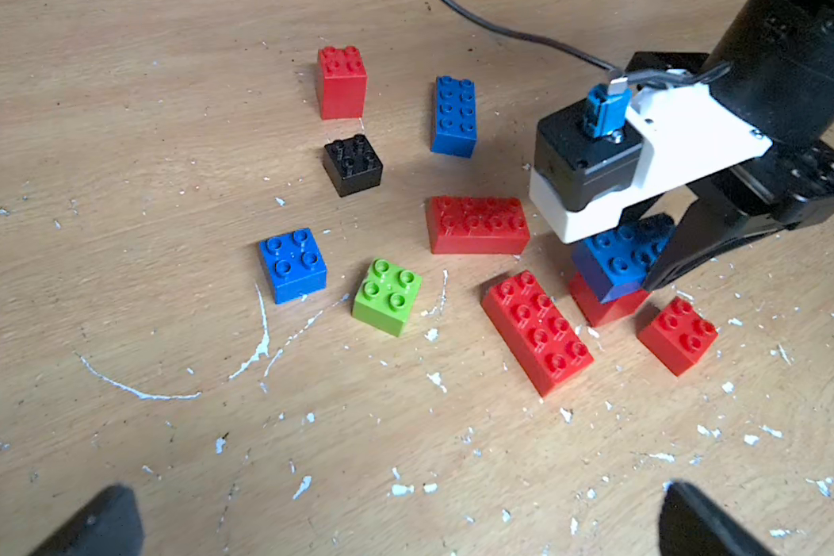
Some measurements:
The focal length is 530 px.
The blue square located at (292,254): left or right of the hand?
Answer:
Left.
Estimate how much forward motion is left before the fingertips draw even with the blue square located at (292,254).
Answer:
About 20.4 cm.
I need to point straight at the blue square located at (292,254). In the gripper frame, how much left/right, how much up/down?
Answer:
5.4 cm to the left, then 7.8 cm down.
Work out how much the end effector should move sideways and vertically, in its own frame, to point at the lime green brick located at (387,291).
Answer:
0.2 cm to the right, then 9.5 cm down.
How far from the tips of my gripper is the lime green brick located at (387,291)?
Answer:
About 21.5 cm.
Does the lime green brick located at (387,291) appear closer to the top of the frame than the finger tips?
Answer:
Yes.
